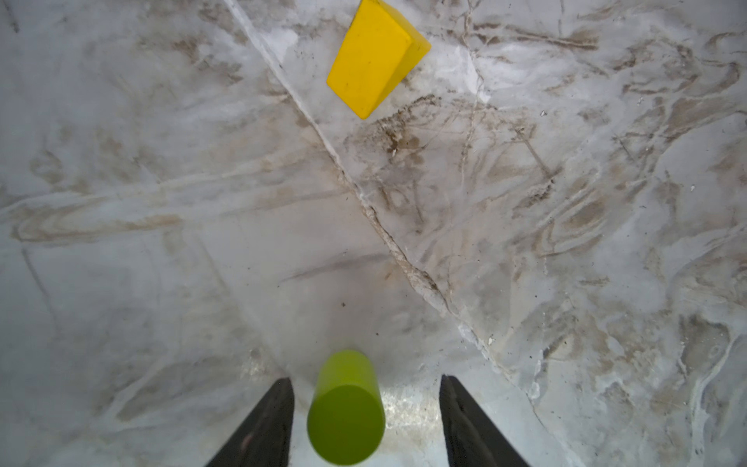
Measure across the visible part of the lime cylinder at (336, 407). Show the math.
Physical size ≈ 2.8 cm
Edges: (310, 407), (382, 407)
Size in the image = 382 - 310 = 72 px
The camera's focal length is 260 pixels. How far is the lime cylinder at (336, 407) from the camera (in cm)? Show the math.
Depth = focal length * physical size / size in the image = 260 * 2.8 / 72 = 10.1 cm
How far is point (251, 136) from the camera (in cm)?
14.1
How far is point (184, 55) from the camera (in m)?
0.14
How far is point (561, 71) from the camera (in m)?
0.16
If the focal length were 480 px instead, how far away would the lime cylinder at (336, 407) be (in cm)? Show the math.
Depth = focal length * physical size / size in the image = 480 * 2.8 / 72 = 18.7 cm
